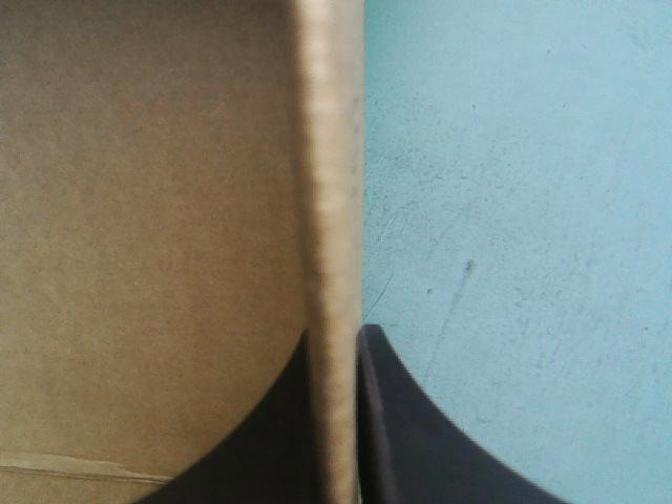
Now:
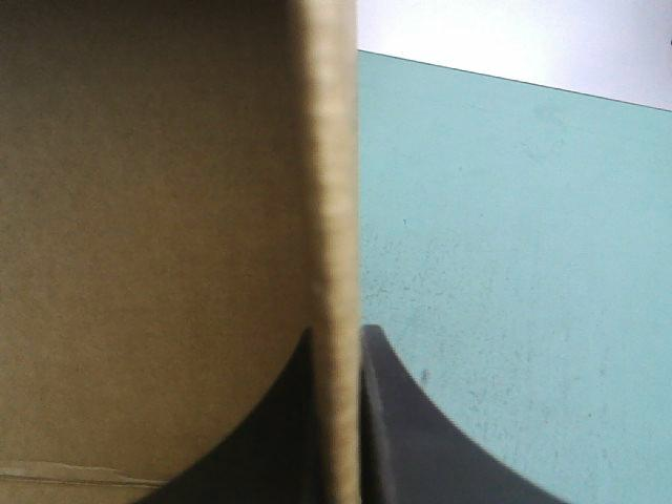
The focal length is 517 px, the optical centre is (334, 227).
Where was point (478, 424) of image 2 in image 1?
[518, 321]
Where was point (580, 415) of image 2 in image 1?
[635, 326]
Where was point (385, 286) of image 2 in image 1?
[442, 173]
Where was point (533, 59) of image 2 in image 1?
out of view
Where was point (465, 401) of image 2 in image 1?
[509, 297]
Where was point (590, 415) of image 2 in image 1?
[647, 328]
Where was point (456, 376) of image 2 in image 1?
[503, 271]
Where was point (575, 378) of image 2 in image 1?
[638, 289]
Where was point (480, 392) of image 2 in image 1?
[527, 290]
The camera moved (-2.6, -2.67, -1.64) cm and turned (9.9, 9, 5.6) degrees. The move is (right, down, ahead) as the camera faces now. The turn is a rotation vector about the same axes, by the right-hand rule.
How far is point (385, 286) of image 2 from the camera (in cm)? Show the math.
Same point in image 1: (442, 173)
Lens distortion: small
Without the rotation = (442, 173) rotated by (-9.9, -9, -5.6) degrees = (358, 257)
Disparity in y = 257 - 286 = -29 px
Pixels from centre = 257 - 227 = 30 px
Depth = (focal length * move down - pixels from centre * move ahead) / disparity = (517 * (-2.67) - 30 * (-1.64)) / (-29) = (-1380.39 - (-49.2)) / (-29) = -1331.19 / (-29) = 45.9 cm
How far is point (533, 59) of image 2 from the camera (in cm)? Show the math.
Same point in image 1: out of view, so can't triangulate
Estimated depth ~ 62.6 cm
